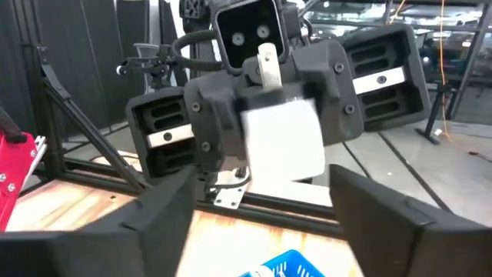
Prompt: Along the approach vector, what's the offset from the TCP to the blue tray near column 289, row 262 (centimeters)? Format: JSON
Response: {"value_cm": 16.4}

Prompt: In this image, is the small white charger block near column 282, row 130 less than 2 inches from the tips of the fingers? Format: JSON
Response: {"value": true}

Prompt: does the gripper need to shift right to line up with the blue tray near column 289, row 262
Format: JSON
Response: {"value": true}

